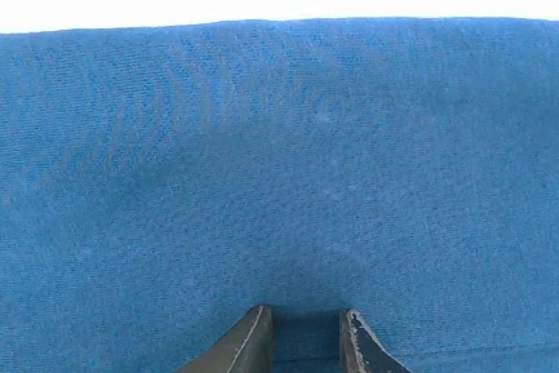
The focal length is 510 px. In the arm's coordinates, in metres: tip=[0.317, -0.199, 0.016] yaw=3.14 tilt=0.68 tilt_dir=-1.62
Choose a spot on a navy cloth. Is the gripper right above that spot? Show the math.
Navy cloth: at (509, 187)
Where the gripper would land: (304, 317)
Error right in the image ≈ 0.060 m
Error up in the image ≈ 0.039 m
Image right, in the arm's axes = (cos(yaw), sin(yaw)) = (cos(3.14), sin(3.14)) = (-1.000, 0.002)
Image up, in the arm's axes = (-sin(yaw), cos(yaw)) = (-0.002, -1.000)
Move = error right × image right + error up × image up = 0.060 × (-1.000, 0.002) + 0.039 × (-0.002, -1.000) = (-0.060, -0.039) m
Goal = tip + move = (0.317, -0.199) + (-0.060, -0.039) = (0.257, -0.238) m
Distance to move = √((-0.060)² + (-0.039)²) = 0.072 m
Lined up (within 0.02 m)? 0.072 ≥ 0.02, so no
